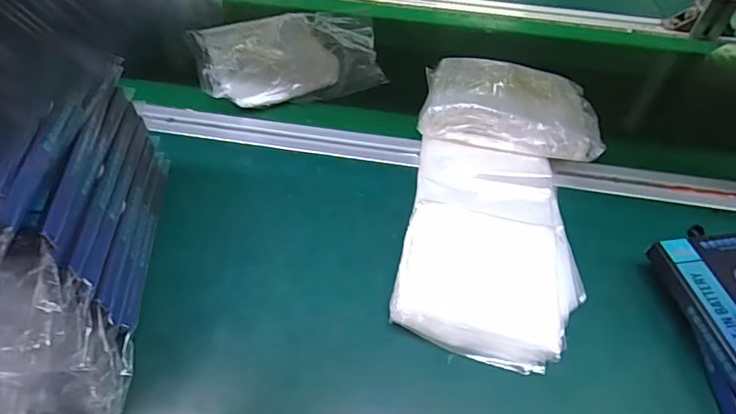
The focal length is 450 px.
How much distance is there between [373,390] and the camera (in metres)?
0.323

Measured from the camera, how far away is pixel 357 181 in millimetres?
447

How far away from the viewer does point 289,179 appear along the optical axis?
0.452 metres

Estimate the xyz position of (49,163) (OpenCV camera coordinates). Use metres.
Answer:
(-0.189, -0.026, 0.268)

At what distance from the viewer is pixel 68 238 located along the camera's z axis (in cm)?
28.1

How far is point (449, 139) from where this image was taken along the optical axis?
1.528 feet

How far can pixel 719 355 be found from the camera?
315 mm

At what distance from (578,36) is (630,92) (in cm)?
14.7

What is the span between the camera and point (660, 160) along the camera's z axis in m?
0.686

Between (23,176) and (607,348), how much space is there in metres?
0.400

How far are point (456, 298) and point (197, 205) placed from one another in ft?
0.802

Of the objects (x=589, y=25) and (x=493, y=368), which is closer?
(x=493, y=368)

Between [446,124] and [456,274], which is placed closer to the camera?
[456,274]

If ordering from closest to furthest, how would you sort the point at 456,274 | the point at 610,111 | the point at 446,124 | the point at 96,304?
1. the point at 96,304
2. the point at 456,274
3. the point at 446,124
4. the point at 610,111

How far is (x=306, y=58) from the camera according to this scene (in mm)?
522

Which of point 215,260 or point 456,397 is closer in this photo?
point 456,397

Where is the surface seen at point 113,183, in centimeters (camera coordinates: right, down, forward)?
(-19.2, -1.8, 34.0)

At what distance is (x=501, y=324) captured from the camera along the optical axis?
1.150ft

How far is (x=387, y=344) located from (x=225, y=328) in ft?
0.408

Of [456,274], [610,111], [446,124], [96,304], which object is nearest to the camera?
[96,304]

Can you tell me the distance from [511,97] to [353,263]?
240 millimetres

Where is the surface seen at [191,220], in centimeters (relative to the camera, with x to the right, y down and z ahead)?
(-15.7, 1.2, 40.2)

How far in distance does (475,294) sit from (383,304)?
7.5 cm
